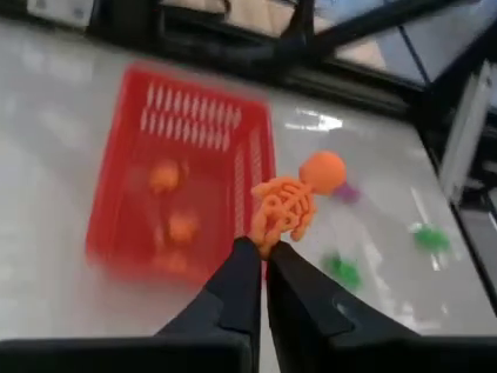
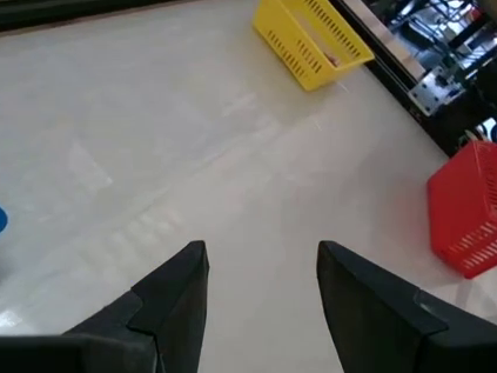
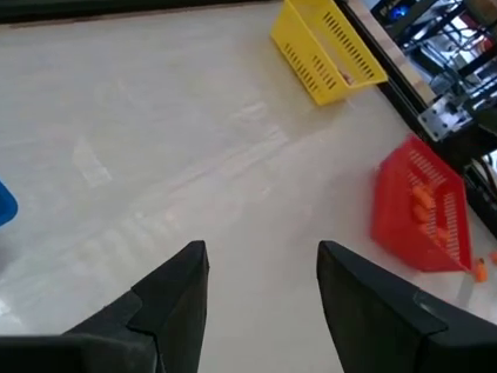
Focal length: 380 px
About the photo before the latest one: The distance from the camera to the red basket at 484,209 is 43.4 cm.
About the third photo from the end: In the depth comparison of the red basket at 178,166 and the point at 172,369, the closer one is the point at 172,369.
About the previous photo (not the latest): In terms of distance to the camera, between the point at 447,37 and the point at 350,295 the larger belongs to the point at 447,37.
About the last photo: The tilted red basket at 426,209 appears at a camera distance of 52.0 cm.
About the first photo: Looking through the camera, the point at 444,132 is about 50.4 cm away.
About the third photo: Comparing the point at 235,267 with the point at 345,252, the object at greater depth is the point at 235,267.
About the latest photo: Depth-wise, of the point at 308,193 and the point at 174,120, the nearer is the point at 174,120.
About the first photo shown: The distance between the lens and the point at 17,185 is 25.0 cm.
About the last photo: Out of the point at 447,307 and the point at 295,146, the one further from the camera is the point at 295,146.
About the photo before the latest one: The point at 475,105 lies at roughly 58.3 cm from the camera.
